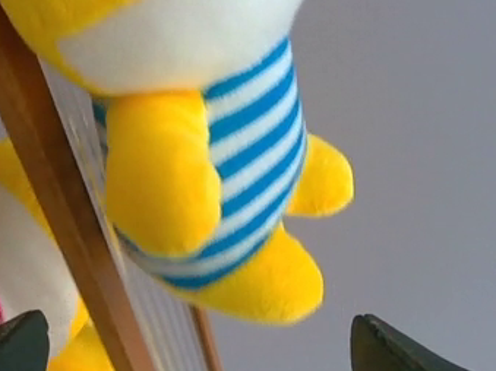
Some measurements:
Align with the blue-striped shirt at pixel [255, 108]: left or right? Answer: right
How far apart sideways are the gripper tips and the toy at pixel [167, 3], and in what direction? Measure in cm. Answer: 0.7 centimeters to the left
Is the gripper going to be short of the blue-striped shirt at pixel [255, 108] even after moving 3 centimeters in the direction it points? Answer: yep
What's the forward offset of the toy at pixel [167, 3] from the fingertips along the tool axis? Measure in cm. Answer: 4.1 centimeters
